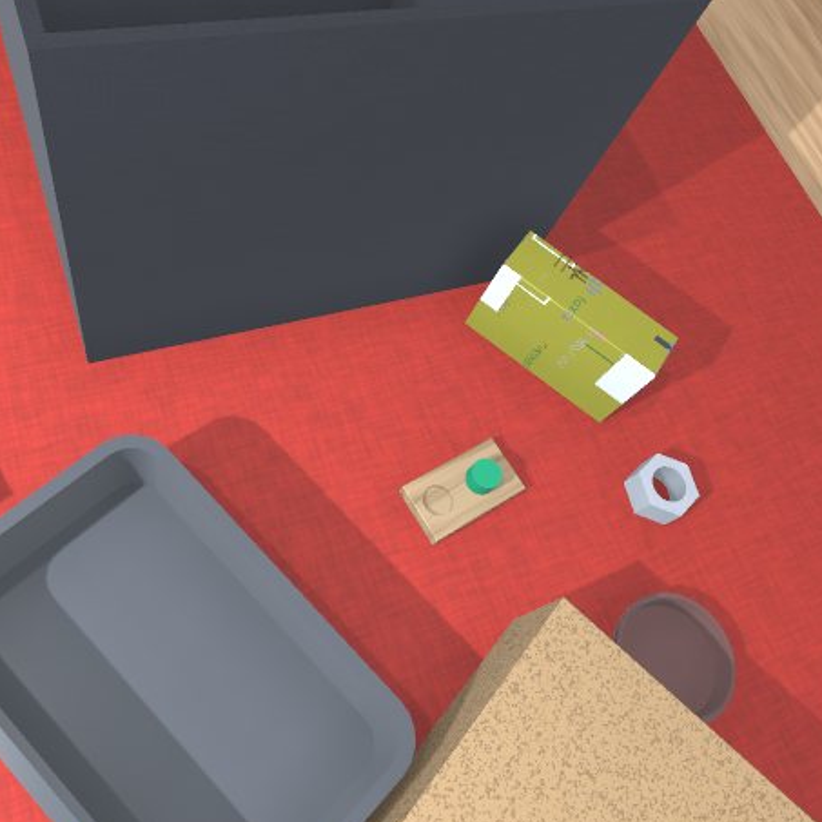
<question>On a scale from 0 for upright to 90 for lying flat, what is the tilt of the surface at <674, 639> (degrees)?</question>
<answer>90 deg</answer>
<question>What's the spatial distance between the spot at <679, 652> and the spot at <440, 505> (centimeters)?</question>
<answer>17.6 cm</answer>
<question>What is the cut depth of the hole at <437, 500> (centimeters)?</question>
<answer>0.3 cm</answer>
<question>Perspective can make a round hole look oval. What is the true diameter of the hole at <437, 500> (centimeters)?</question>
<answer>2.0 cm</answer>
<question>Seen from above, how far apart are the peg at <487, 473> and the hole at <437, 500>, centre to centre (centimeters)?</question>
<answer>3.3 cm</answer>
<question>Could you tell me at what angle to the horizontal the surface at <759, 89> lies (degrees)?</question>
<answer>90 deg</answer>
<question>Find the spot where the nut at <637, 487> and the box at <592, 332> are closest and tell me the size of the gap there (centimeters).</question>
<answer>4.0 cm</answer>
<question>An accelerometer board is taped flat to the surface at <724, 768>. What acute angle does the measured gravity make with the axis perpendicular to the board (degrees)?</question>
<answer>0 deg</answer>
